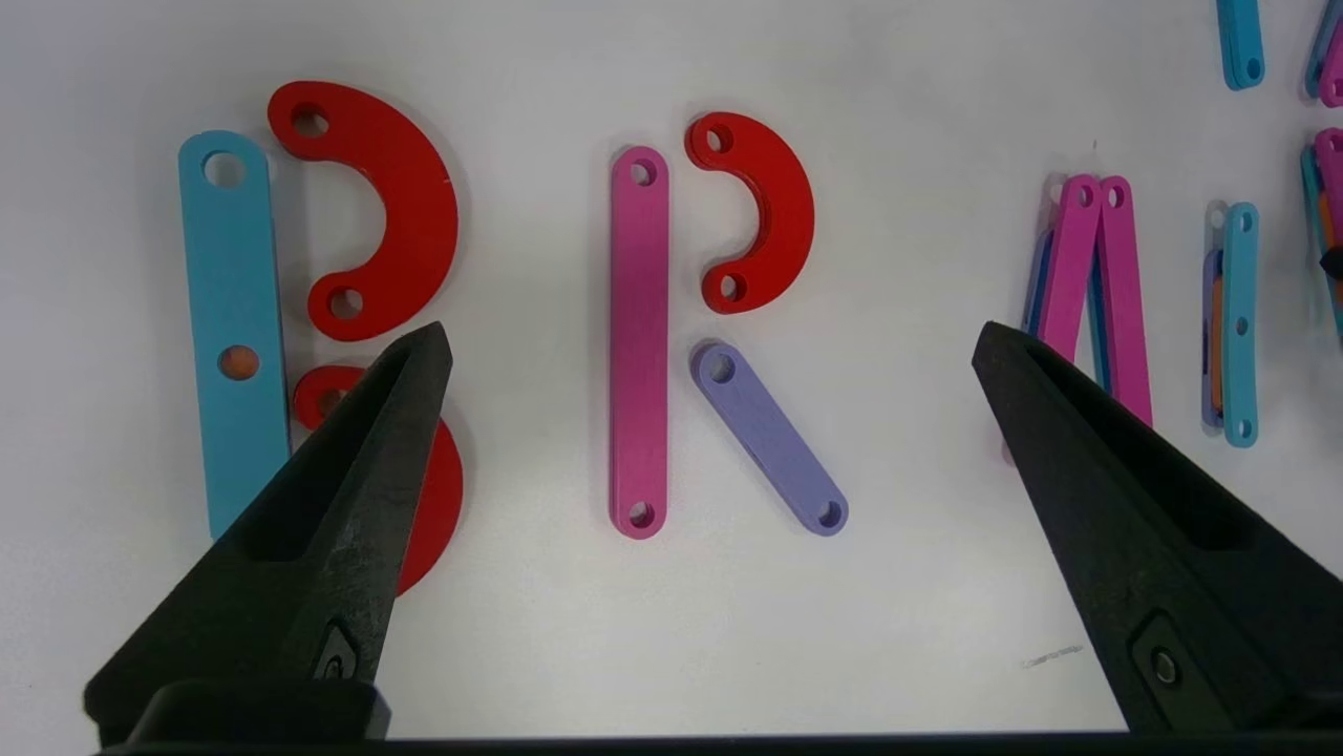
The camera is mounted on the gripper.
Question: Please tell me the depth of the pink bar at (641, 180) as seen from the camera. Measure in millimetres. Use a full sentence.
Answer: Relative to the camera, the pink bar at (641, 180) sits at a depth of 228 mm.

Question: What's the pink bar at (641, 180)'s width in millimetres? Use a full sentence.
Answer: The pink bar at (641, 180) is approximately 19 mm in width.

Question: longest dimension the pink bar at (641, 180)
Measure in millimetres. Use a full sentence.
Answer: Judging from the image, the pink bar at (641, 180) is about 130 mm long.

